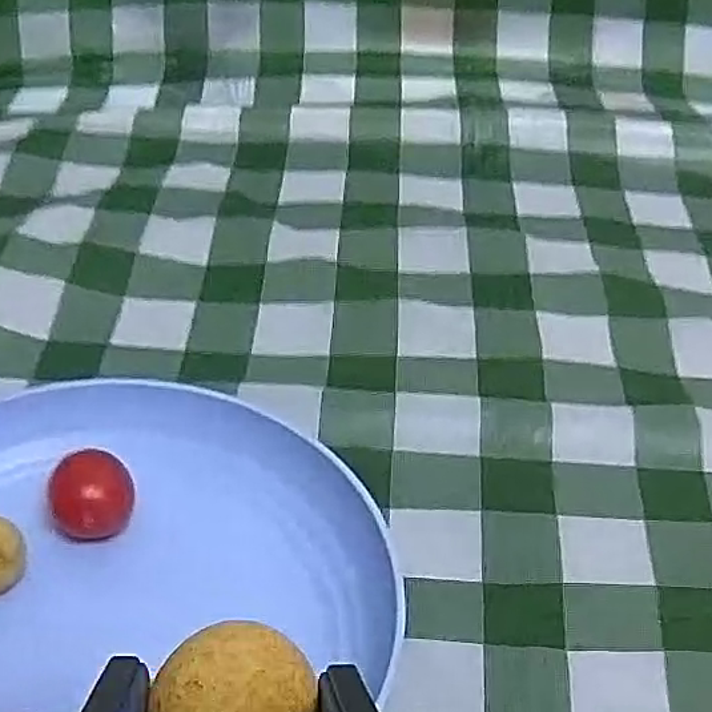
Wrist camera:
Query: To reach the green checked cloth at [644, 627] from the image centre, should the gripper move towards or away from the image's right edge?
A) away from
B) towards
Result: B
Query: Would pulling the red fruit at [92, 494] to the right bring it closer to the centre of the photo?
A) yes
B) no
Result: A
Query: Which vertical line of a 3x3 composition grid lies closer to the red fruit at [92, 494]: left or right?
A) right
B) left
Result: B
